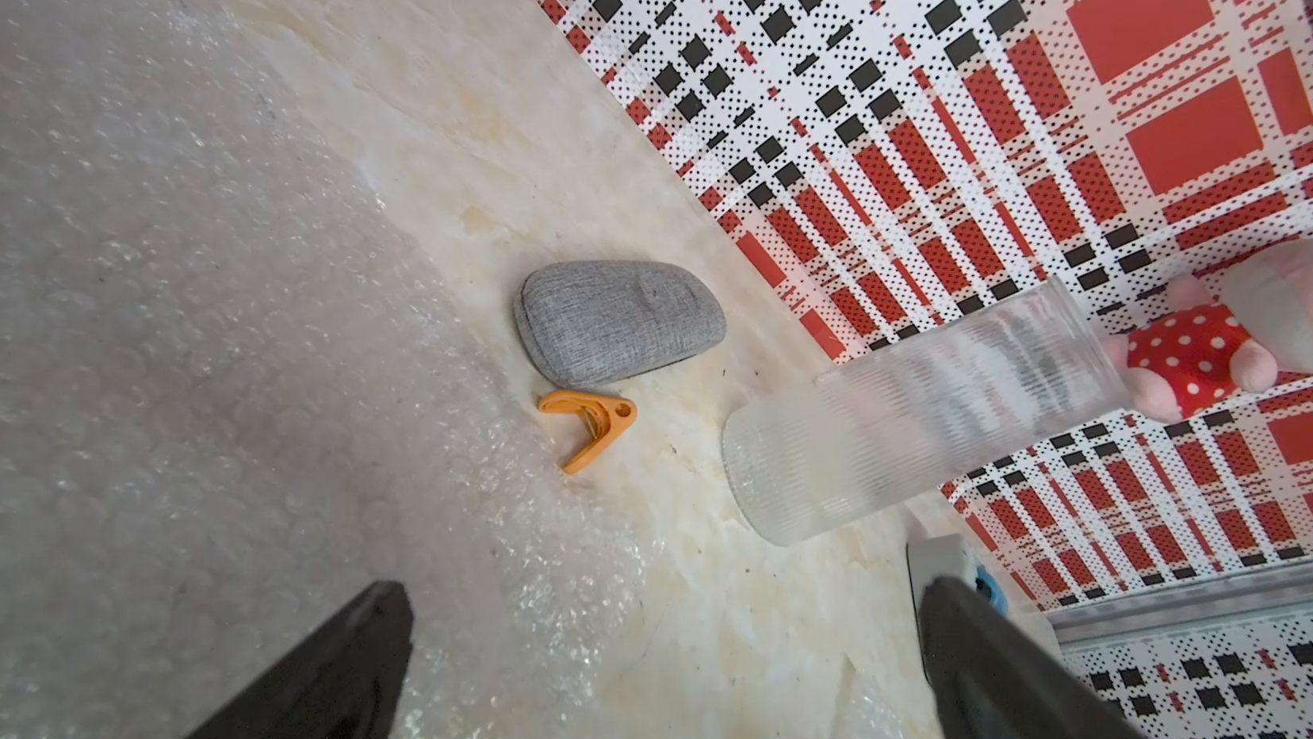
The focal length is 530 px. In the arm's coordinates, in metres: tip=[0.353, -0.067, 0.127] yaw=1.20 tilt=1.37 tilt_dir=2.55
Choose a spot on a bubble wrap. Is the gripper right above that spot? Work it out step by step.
Bubble wrap: pixel (207, 418)
Spot straight below the gripper: (368, 714)
Error right in the image ≈ -0.072 m
Error up in the image ≈ 0.057 m
Image right, in the arm's axes = (cos(yaw), sin(yaw)) = (cos(1.20), sin(1.20)) = (0.362, 0.932)
Image up, in the arm's axes = (-sin(yaw), cos(yaw)) = (-0.932, 0.362)
Move = error right × image right + error up × image up = -0.072 × (0.362, 0.932) + 0.057 × (-0.932, 0.362) = (-0.079, -0.046) m
New position = tip + move = (0.353, -0.067) + (-0.079, -0.046) = (0.274, -0.113) m
Distance to move = √((-0.079)² + (-0.046)²) = 0.091 m
Lined up (within 0.02 m)? 0.091 ≥ 0.02, so no
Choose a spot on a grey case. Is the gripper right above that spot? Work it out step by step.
Grey case: pixel (609, 319)
Spot straight below the gripper: (368, 714)
Error right in the image ≈ 0.041 m
Error up in the image ≈ 0.148 m
Image right, in the arm's axes = (cos(yaw), sin(yaw)) = (cos(1.20), sin(1.20)) = (0.362, 0.932)
Image up, in the arm's axes = (-sin(yaw), cos(yaw)) = (-0.932, 0.362)
Move = error right × image right + error up × image up = 0.041 × (0.362, 0.932) + 0.148 × (-0.932, 0.362) = (-0.123, 0.092) m
New position = tip + move = (0.353, -0.067) + (-0.123, 0.092) = (0.230, 0.025) m
Distance to move = √((-0.123)² + 0.092²) = 0.154 m
Lined up (within 0.02 m)? 0.154 ≥ 0.02, so no
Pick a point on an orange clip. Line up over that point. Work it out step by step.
Orange clip: pixel (609, 415)
Spot straight below the gripper: (368, 714)
Error right in the image ≈ 0.066 m
Error up in the image ≈ 0.120 m
Image right, in the arm's axes = (cos(yaw), sin(yaw)) = (cos(1.20), sin(1.20)) = (0.362, 0.932)
Image up, in the arm's axes = (-sin(yaw), cos(yaw)) = (-0.932, 0.362)
Move = error right × image right + error up × image up = 0.066 × (0.362, 0.932) + 0.120 × (-0.932, 0.362) = (-0.088, 0.105) m
New position = tip + move = (0.353, -0.067) + (-0.088, 0.105) = (0.265, 0.038) m
Distance to move = √((-0.088)² + 0.105²) = 0.137 m
Lined up already (within 0.02 m)? 0.137 ≥ 0.02, so no
